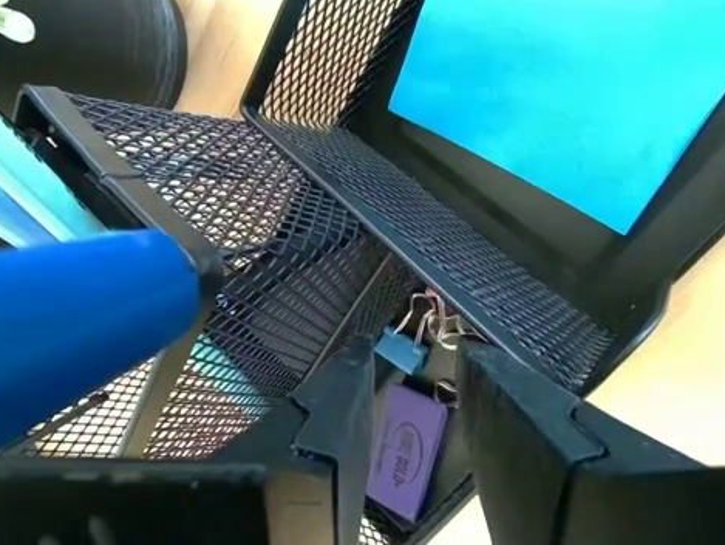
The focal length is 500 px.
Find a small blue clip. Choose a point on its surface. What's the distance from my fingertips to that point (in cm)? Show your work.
Where the fingertips would meet: pixel (401, 359), depth ≈ 11.0 cm
Small blue clip: pixel (398, 355), depth ≈ 15.9 cm
Forward = object depth - fingertip depth = 15.9 - 11.0 = 4.9 cm
Right of the fingertips ≈ 0.3 cm
Down from the fingertips ≈ 0.7 cm
Total distance = sqrt(forward^2 + right^2 + down^2) = sqrt(4.9^2 + 0.3^2 + 0.7^2) = 5.0 cm
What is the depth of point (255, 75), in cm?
12.4
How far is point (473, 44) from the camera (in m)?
0.13
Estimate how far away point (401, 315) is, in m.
0.16
